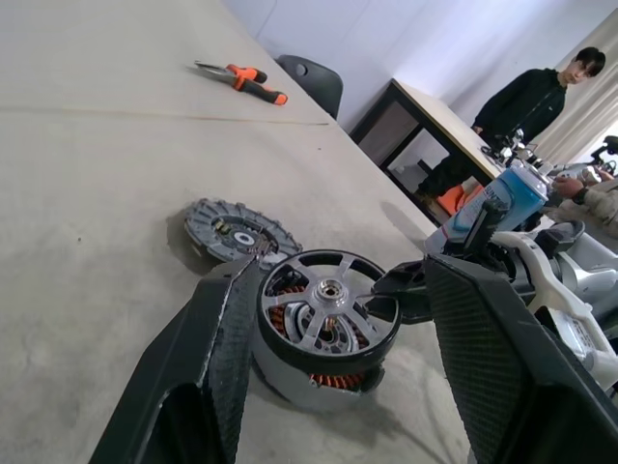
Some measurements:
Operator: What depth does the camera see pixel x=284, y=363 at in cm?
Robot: 21.4
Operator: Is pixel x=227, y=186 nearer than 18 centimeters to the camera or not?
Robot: Nope.
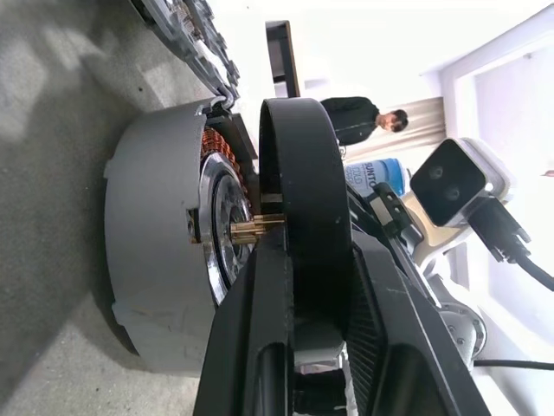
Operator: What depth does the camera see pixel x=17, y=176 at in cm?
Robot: 6.7
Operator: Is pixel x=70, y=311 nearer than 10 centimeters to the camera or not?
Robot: Yep.
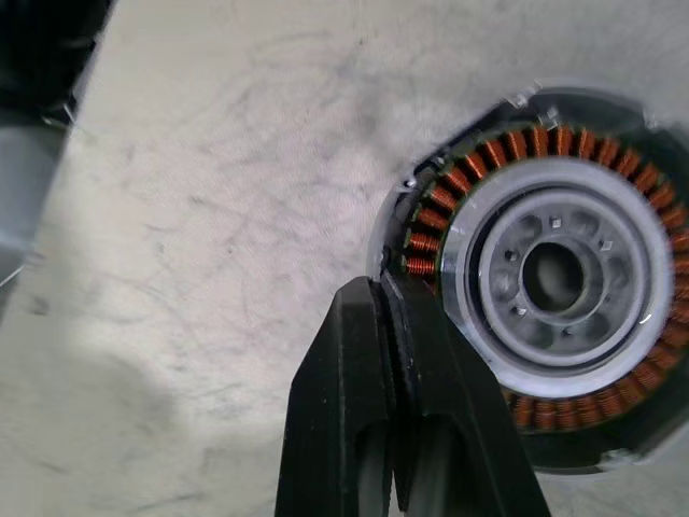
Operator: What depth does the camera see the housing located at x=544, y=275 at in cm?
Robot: 11.3
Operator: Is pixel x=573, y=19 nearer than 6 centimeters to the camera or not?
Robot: Nope.
